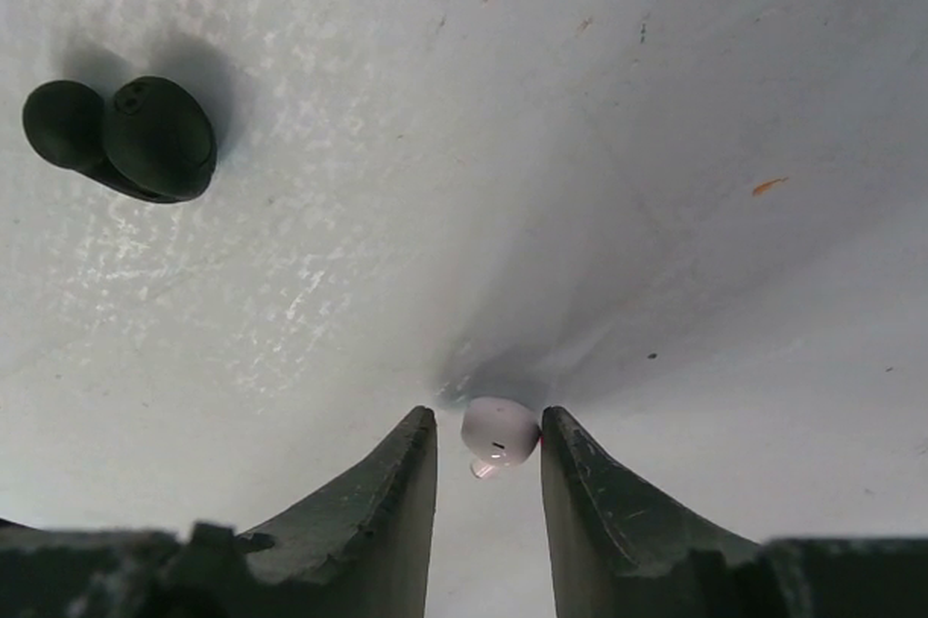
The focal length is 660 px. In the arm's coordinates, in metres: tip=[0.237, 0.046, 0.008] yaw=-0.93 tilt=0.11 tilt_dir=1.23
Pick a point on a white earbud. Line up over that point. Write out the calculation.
White earbud: pixel (500, 431)
Going straight down, the gripper lands at: (485, 416)
Offset right in the picture ≈ 0.004 m
Offset up in the picture ≈ 0.003 m
Picture right, in the arm's axes = (cos(yaw), sin(yaw)) = (cos(-0.93), sin(-0.93)) = (0.598, -0.802)
Picture up, in the arm's axes = (-sin(yaw), cos(yaw)) = (0.802, 0.598)
Move = offset right × picture right + offset up × picture up = 0.004 × (0.598, -0.802) + 0.003 × (0.802, 0.598) = (0.005, -0.001) m
Goal = tip + move = (0.237, 0.046) + (0.005, -0.001) = (0.242, 0.045) m
Distance to move = √(0.005² + (-0.001)²) = 0.005 m
Lined up already (within 0.02 m)? 0.005 < 0.02, so yes
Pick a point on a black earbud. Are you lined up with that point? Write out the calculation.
Black earbud: pixel (128, 137)
Going straight down, the gripper lands at: (485, 416)
Offset right in the picture ≈ -0.050 m
Offset up in the picture ≈ 0.073 m
Picture right, in the arm's axes = (cos(yaw), sin(yaw)) = (cos(-0.93), sin(-0.93)) = (0.598, -0.802)
Picture up, in the arm's axes = (-sin(yaw), cos(yaw)) = (0.802, 0.598)
Move = offset right × picture right + offset up × picture up = -0.050 × (0.598, -0.802) + 0.073 × (0.802, 0.598) = (0.029, 0.084) m
Goal = tip + move = (0.237, 0.046) + (0.029, 0.084) = (0.266, 0.130) m
Distance to move = √(0.029² + 0.084²) = 0.089 m
Lined up (within 0.02 m)? 0.089 ≥ 0.02, so no
